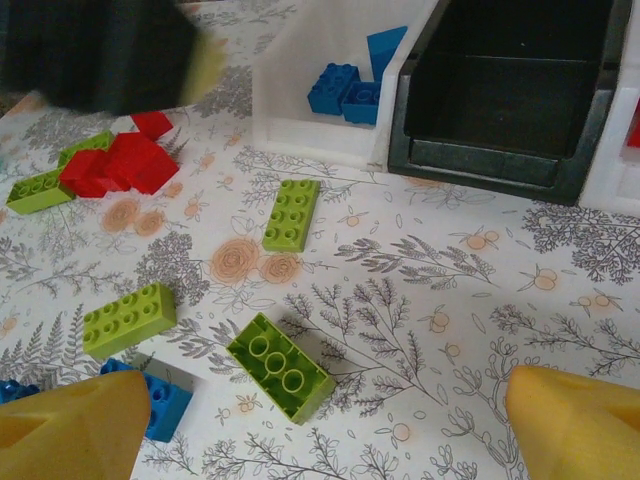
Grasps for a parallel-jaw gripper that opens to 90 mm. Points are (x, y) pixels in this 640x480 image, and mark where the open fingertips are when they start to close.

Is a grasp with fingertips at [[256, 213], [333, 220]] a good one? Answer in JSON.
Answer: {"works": true}

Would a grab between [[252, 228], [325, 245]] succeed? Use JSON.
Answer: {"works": true}

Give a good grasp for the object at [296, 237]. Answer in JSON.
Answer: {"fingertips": [[263, 216], [324, 217]]}

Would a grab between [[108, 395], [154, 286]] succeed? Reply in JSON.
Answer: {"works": false, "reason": "blocked"}

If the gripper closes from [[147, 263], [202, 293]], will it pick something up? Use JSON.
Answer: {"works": false, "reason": "slips"}

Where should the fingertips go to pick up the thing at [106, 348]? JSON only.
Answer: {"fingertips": [[85, 362], [185, 319]]}

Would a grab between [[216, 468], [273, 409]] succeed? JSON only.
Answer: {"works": false, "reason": "finger_hits_object"}

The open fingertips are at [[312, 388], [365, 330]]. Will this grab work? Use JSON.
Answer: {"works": false, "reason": "finger_hits_object"}

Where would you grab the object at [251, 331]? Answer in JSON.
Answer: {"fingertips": [[253, 404], [314, 337]]}

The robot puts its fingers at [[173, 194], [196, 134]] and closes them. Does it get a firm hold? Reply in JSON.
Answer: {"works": false, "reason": "slips"}

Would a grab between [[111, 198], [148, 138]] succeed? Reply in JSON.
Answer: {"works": true}

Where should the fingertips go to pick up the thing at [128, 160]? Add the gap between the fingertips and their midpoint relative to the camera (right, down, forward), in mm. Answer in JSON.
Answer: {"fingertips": [[106, 200], [160, 137]], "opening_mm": 87, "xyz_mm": [-193, -74, 398]}

